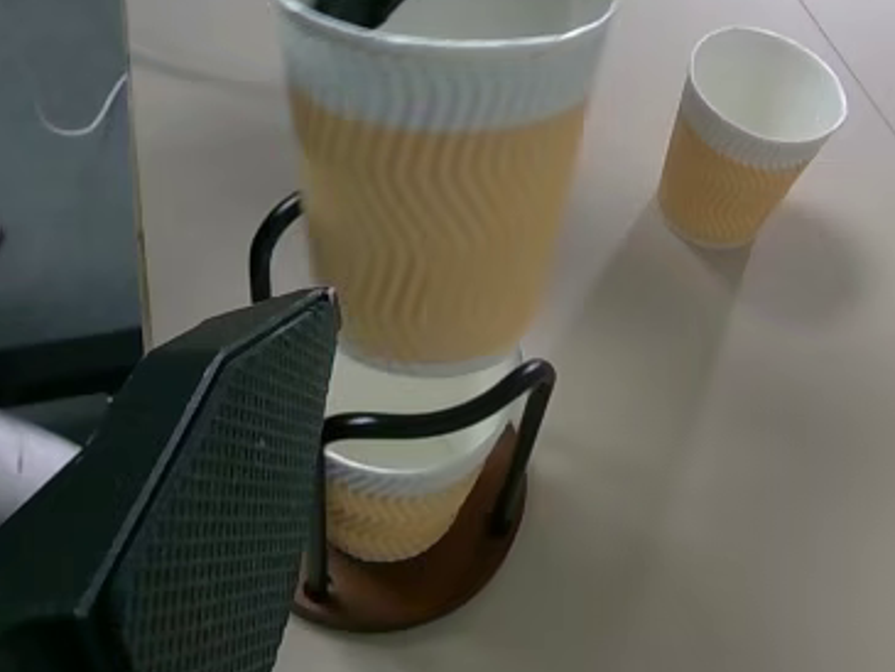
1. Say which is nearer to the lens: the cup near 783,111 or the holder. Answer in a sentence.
Checking the cup near 783,111 against the holder, the one with less depth is the holder.
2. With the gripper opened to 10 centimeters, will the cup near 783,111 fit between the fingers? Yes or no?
Yes
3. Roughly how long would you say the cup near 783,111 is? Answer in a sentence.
The longest side of the cup near 783,111 is approximately 10.0 centimeters.
